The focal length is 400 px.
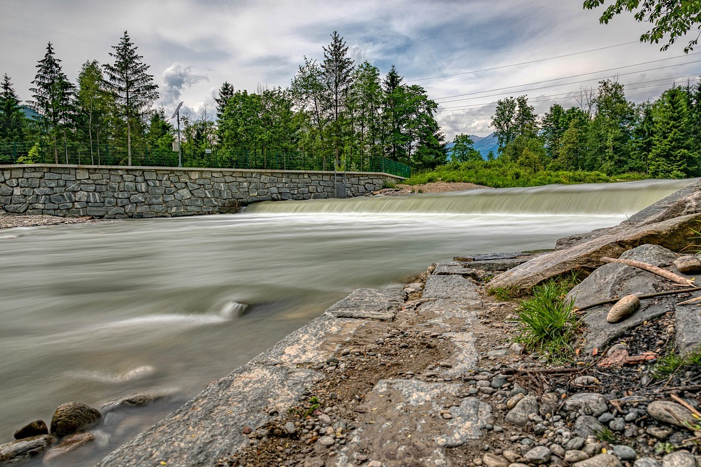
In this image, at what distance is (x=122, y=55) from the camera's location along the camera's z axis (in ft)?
114

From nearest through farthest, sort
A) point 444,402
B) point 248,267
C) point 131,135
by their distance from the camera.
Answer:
point 444,402, point 248,267, point 131,135

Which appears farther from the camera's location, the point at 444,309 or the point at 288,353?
the point at 444,309

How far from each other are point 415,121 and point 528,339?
4406cm

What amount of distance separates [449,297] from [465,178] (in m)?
25.8

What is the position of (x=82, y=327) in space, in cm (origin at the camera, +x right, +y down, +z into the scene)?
(-247, 87, 377)

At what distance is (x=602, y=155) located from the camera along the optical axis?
162ft

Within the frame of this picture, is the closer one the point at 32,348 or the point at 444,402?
the point at 444,402

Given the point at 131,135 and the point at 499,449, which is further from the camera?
the point at 131,135

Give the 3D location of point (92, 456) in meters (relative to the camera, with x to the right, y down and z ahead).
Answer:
(-1.15, 0.99, 1.81)

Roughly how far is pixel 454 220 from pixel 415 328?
1080cm

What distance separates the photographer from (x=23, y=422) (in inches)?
86.1

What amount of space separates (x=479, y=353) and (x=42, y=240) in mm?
13301

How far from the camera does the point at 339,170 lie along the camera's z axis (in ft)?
91.0

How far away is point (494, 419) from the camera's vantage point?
1514mm

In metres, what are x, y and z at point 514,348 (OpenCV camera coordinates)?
(0.88, 0.61, 2.14)

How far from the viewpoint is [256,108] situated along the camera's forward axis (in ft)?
114

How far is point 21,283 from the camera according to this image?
235 inches

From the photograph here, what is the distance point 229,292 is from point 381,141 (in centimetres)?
3926

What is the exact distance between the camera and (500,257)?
4.80 metres

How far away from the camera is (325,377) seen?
6.54 ft

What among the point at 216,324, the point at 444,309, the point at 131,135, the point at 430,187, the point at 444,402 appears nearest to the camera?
the point at 444,402

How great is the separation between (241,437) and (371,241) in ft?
25.1
